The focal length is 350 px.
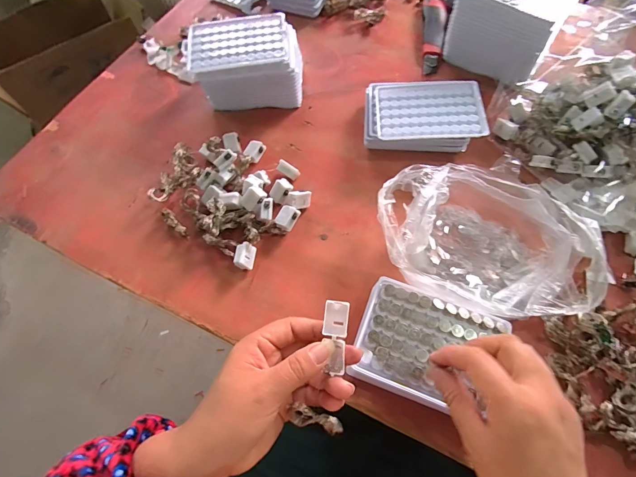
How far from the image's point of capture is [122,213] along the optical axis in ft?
1.425

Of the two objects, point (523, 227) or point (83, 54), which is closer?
point (523, 227)

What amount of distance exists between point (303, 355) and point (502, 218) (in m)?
0.289

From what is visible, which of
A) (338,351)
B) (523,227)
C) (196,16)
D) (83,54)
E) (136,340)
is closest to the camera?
(338,351)

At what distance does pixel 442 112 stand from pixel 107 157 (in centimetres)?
44.8

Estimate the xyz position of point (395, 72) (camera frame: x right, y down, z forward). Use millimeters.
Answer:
(118, -250, 515)

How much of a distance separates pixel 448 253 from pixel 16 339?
1078 millimetres

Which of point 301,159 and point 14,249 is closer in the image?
point 301,159

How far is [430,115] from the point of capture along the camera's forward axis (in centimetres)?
42.9

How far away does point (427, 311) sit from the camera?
1.092 ft

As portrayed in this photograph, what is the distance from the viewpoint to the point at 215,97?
0.474 metres

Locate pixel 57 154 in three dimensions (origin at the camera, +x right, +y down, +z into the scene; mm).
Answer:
(-356, -115, 480)

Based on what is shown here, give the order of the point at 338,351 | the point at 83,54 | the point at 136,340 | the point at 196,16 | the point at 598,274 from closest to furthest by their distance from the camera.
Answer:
1. the point at 338,351
2. the point at 598,274
3. the point at 196,16
4. the point at 136,340
5. the point at 83,54

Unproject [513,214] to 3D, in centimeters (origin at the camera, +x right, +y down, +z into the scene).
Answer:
(22.5, -2.8, 39.3)

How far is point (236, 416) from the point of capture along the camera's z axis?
239 mm

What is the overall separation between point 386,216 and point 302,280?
0.374 ft

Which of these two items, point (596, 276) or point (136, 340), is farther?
point (136, 340)

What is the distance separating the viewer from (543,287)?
1.080 feet

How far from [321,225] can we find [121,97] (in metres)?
0.382

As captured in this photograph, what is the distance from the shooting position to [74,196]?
45.3 cm

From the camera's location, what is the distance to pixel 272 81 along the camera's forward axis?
0.451 metres

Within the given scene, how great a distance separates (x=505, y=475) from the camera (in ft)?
0.707

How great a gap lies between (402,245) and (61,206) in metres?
0.424
